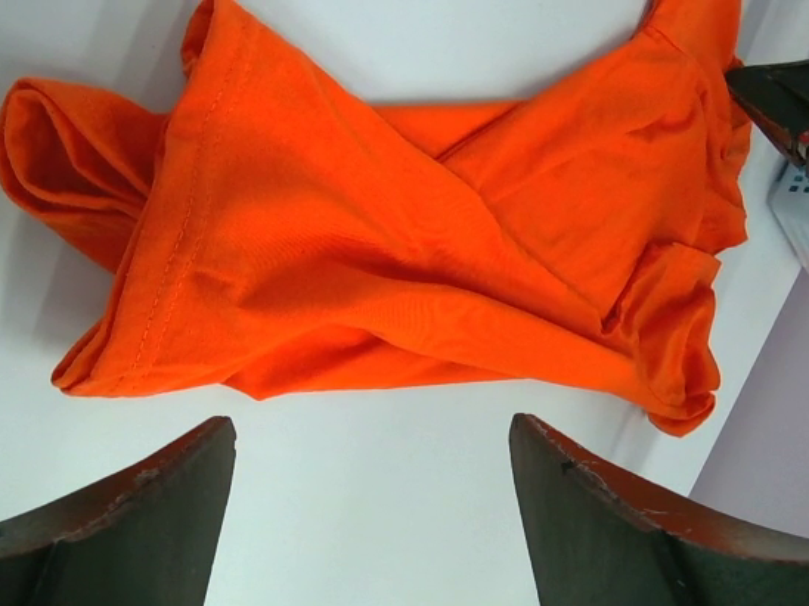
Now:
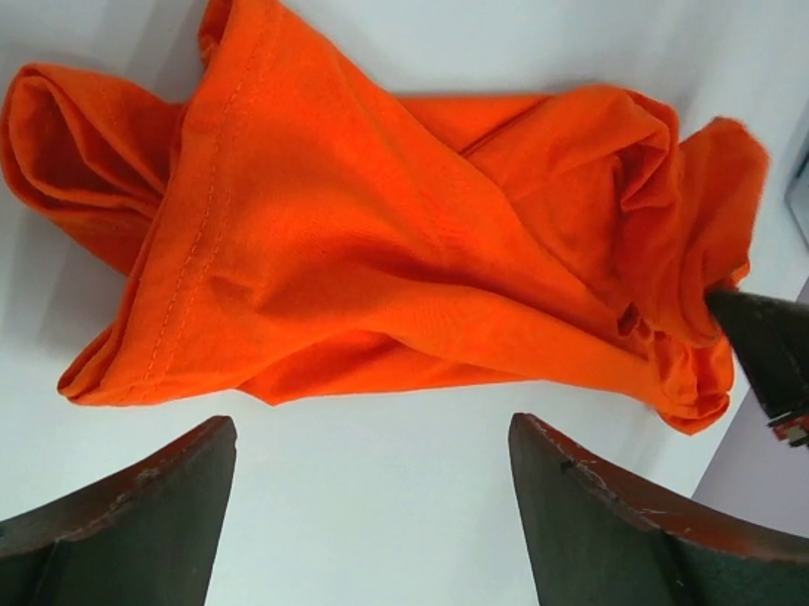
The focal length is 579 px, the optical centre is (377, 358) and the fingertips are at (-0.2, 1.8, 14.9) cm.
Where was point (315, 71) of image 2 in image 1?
[291, 82]
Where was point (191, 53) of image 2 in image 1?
[174, 67]
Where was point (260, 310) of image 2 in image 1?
[242, 304]
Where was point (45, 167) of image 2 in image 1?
[37, 172]
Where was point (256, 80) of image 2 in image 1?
[234, 91]
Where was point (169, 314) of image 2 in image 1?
[154, 308]
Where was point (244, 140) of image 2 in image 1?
[224, 147]
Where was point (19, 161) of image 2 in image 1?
[14, 167]
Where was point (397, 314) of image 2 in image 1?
[378, 312]
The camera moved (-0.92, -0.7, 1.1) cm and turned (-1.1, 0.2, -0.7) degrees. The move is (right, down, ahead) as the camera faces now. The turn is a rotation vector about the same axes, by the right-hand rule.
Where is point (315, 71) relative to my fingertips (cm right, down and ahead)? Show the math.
In image 1: (291, 82)
Lens distortion: small
Without the rotation = (291, 82) rotated by (1.1, -0.2, 0.7) degrees = (292, 67)
Parallax in x = 292 - 315 = -23 px
Pixels from centre = 292 - 377 = -85 px
Depth = (focal length × move right - pixels from centre × move ahead) / parallax = (579 × (-0.92) - (-85) × 1.1) / (-23) = (-532.68 - (-93.5)) / (-23) = -439.18 / (-23) = 19.1 cm
Right of the camera = (x - centre x) × depth / focal length = (315 - 377) × 19.1 / 579 = -2.0 cm
Down from the camera = (y - centre y) × depth / focal length = (71 - 358) × 19.1 / 579 = -9.5 cm
Offset = (right, down, depth) - fingertips = (-2.0, -9.5, 19.1) - (-0.2, 1.8, 14.9) = (-1.8, -11.3, 4.2) cm
Would the fingertips close on that exact spot? no
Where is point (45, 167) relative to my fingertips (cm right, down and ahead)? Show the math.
In image 1: (37, 172)
Lens distortion: small
Without the rotation = (37, 172) rotated by (1.1, -0.2, 0.7) degrees = (34, 155)
Parallax in y = 155 - 167 = -12 px
Pixels from centre = 155 - 358 = -203 px
Depth = (focal length × move down - pixels from centre × move ahead) / parallax = (579 × (-0.7) - (-203) × 1.1) / (-12) = (-405.3 - (-223.3)) / (-12) = -182 / (-12) = 15.2 cm
Right of the camera = (x - centre x) × depth / focal length = (45 - 377) × 15.2 / 579 = -8.7 cm
Down from the camera = (y - centre y) × depth / focal length = (167 - 358) × 15.2 / 579 = -5.0 cm
Offset = (right, down, depth) - fingertips = (-8.7, -5.0, 15.2) - (-0.2, 1.8, 14.9) = (-8.5, -6.8, 0.3) cm
Would the fingertips close on that exact spot? no
